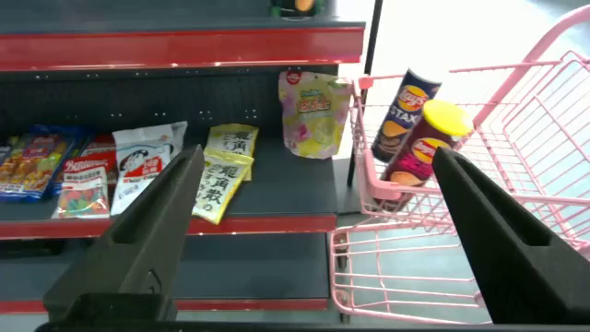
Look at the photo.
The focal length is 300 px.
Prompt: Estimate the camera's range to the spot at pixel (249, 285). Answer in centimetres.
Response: 95.4

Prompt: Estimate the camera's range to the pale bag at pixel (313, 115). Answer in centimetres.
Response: 71.3

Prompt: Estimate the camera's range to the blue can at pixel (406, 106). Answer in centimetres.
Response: 53.2

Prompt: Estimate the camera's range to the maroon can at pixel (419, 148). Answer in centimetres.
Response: 44.4

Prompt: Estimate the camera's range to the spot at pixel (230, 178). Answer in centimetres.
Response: 70.2

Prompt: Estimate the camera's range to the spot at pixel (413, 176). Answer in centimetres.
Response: 47.9

